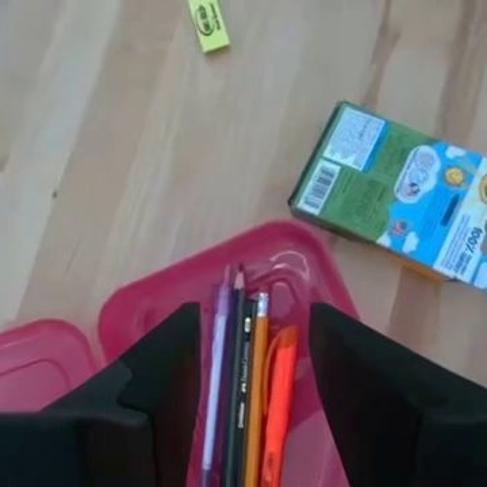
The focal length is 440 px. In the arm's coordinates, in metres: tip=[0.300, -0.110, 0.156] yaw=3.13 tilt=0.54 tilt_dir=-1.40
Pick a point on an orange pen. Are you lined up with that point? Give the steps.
Orange pen: at (284, 345)
Spot straight below the gripper: (263, 327)
Error right in the picture ≈ 0.012 m
Error up in the picture ≈ -0.010 m
Picture right, in the arm's axes = (cos(yaw), sin(yaw)) = (cos(3.13), sin(3.13)) = (-1.000, 0.012)
Picture up, in the arm's axes = (-sin(yaw), cos(yaw)) = (-0.012, -1.000)
Move = error right × picture right + error up × picture up = 0.012 × (-1.000, 0.012) + (-0.010) × (-0.012, -1.000) = (-0.012, 0.010) m
Goal = tip + move = (0.300, -0.110) + (-0.012, 0.010) = (0.288, -0.100) m
Length of the move = √((-0.012)² + 0.010²) = 0.016 m
Lined up (within 0.02 m)? 0.016 < 0.02, so yes
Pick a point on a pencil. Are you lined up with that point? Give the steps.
Pencil: at (236, 323)
Spot straight below the gripper: (263, 327)
Error right in the picture ≈ -0.016 m
Error up in the picture ≈ 0.003 m
Picture right, in the arm's axes = (cos(yaw), sin(yaw)) = (cos(3.13), sin(3.13)) = (-1.000, 0.012)
Picture up, in the arm's axes = (-sin(yaw), cos(yaw)) = (-0.012, -1.000)
Move = error right × picture right + error up × picture up = -0.016 × (-1.000, 0.012) + 0.003 × (-0.012, -1.000) = (0.016, -0.003) m
Goal = tip + move = (0.300, -0.110) + (0.016, -0.003) = (0.316, -0.113) m
Length of the move = √(0.016² + (-0.003)²) = 0.016 m
Lined up (within 0.02 m)? 0.016 < 0.02, so yes
